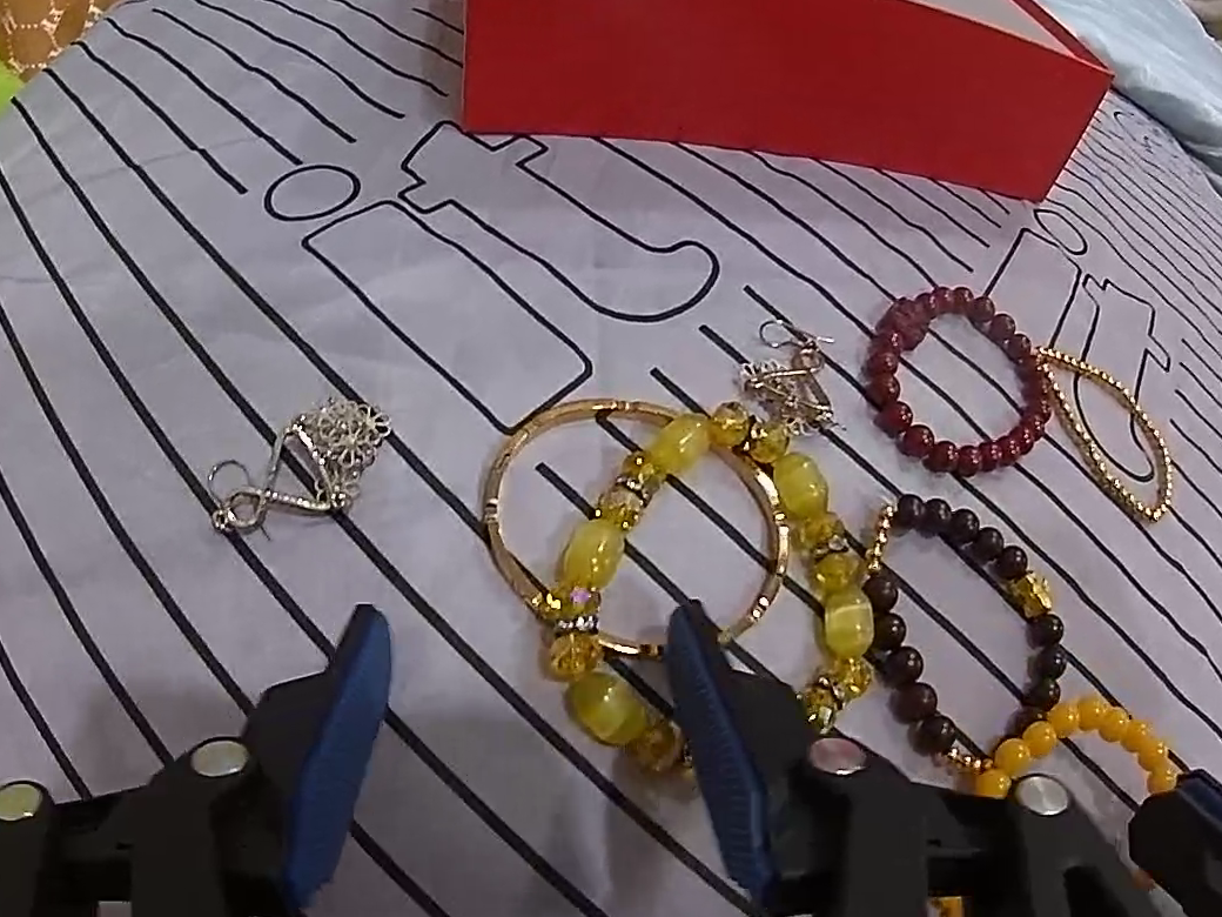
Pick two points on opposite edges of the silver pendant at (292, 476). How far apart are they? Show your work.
Real span ≈ 4.1 cm
Edges: (210, 515), (390, 432)
Span in the image = √((390 − 210)² + (515 − 432)²) = 198 px
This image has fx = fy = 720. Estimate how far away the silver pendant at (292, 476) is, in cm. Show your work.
Depth = focal length × real span / span in the image = 720 × 4.1 / 198 = 14.9 cm
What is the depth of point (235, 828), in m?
0.068
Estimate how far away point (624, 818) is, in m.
0.112
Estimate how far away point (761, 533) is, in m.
0.144
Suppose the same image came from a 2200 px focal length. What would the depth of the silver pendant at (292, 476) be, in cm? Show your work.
Depth = focal length × real span / span in the image = 2200 × 4.1 / 198 = 45.6 cm
